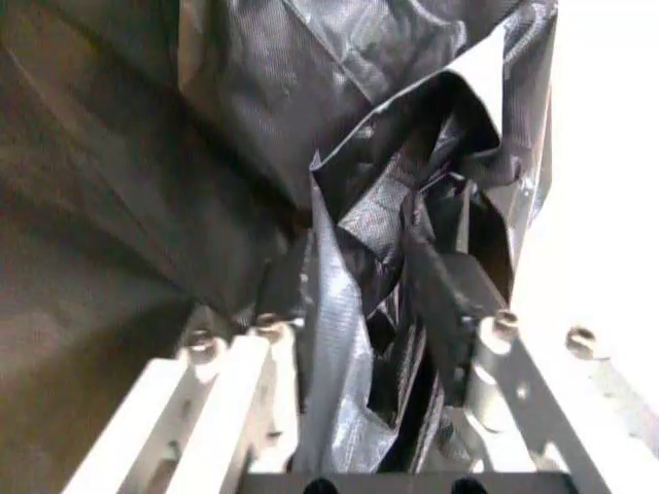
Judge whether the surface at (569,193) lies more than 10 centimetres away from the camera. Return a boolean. True
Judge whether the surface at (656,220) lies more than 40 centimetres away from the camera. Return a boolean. False
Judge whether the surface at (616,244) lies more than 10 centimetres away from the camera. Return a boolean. True
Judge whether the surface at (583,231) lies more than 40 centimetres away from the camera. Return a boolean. False
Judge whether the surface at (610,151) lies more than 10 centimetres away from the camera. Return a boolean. True
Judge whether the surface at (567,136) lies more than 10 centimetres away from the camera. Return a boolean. True
